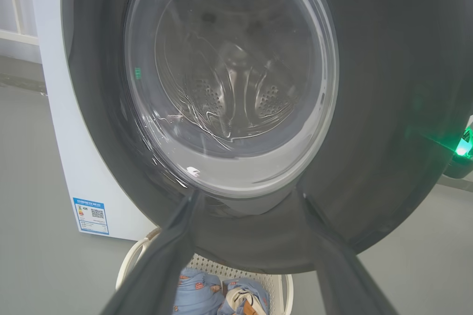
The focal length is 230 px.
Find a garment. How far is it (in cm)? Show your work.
Pixel: (244, 308)
Edges: (222, 302), (268, 302)
Size in the image = 268 − 222 = 46 px
Real size ≈ 9.1 cm
Depth = focal length × real size ÷ size in the image = 230 × 9.1 ÷ 46 = 45.5 cm
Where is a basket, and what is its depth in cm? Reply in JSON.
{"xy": [271, 281], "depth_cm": 49.0}
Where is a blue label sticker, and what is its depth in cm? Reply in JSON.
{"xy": [91, 213], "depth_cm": 51.3}
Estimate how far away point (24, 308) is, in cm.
40.8
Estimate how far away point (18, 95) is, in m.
1.062
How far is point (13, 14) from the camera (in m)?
1.005
